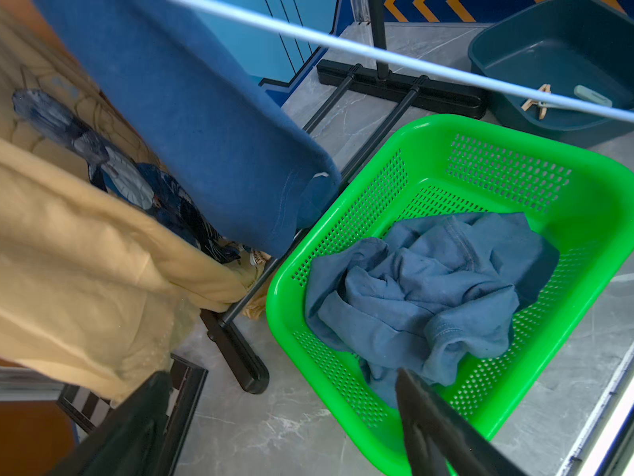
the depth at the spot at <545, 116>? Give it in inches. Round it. ~18in.
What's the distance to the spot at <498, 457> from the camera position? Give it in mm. ~68mm.
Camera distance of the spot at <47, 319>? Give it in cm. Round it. ~11cm.
